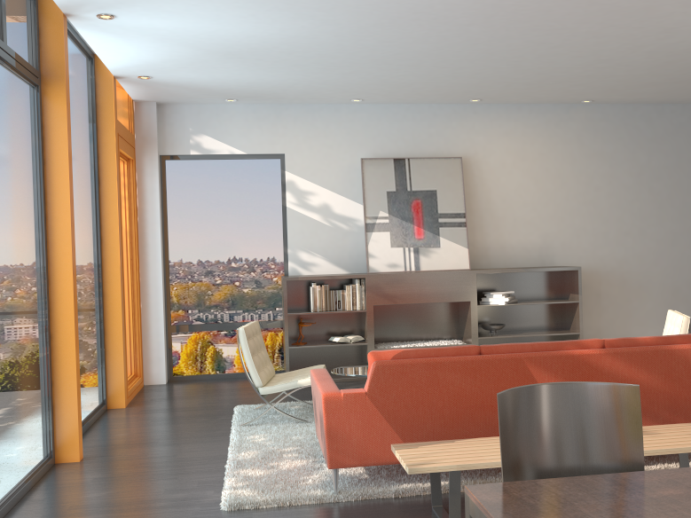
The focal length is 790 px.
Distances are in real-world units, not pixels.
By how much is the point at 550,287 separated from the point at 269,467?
207 inches

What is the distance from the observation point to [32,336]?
528 centimetres

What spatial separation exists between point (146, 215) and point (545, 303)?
4.59 meters

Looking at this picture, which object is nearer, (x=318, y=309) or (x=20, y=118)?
(x=20, y=118)

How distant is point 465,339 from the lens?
344 inches

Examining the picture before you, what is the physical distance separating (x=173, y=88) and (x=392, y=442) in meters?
5.04

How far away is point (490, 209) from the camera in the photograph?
372 inches

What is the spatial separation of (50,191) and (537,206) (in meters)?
5.89

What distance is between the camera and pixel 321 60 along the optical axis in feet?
23.4

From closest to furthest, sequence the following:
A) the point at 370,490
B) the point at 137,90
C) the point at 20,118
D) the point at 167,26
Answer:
the point at 370,490
the point at 20,118
the point at 167,26
the point at 137,90

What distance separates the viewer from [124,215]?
8.57m

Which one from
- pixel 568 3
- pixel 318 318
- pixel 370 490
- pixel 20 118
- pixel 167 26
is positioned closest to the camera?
pixel 370 490

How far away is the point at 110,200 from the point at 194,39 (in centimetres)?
198

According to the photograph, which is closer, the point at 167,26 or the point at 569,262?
the point at 167,26

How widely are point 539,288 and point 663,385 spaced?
4781 millimetres

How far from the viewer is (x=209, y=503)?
456 cm

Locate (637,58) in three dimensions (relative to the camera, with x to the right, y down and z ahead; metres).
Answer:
(2.73, -1.88, 7.24)

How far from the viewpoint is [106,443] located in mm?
6169

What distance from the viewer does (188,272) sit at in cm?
912

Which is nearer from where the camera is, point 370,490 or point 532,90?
point 370,490

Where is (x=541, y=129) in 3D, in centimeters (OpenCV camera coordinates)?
(239, -158, 951)

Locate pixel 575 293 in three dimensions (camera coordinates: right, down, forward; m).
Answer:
(2.65, 0.39, 8.97)

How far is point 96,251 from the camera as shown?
24.4ft
